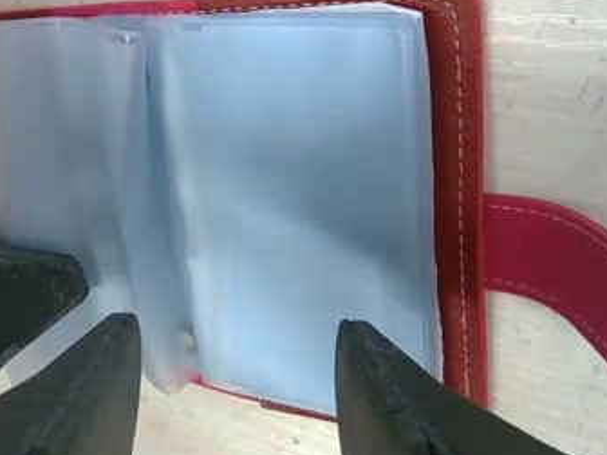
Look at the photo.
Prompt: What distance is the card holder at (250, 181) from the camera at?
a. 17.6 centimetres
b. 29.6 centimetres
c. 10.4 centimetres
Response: a

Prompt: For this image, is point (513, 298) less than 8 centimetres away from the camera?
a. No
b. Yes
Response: a

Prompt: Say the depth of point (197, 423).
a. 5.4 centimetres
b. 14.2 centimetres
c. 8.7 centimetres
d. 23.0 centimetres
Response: d

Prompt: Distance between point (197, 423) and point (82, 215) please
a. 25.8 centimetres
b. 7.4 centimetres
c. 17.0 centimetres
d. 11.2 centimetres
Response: b

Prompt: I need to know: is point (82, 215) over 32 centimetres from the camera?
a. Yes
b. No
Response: b

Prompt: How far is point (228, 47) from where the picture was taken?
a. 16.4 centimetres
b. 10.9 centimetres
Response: a

